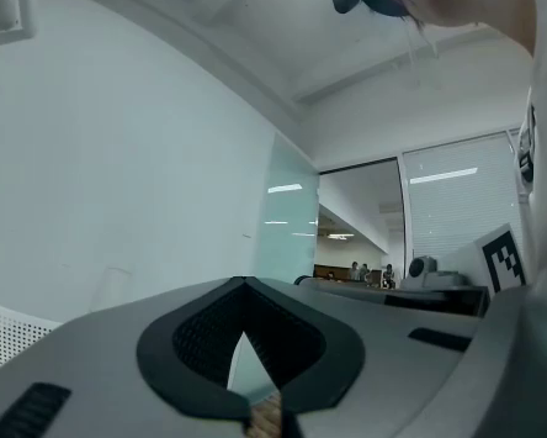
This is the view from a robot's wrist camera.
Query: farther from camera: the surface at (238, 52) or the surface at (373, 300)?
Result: surface at (238, 52)
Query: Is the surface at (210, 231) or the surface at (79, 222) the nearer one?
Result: surface at (79, 222)
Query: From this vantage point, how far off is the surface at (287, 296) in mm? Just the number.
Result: 91
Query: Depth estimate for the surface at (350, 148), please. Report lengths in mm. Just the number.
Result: 1880
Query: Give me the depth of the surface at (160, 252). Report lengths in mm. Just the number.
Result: 884
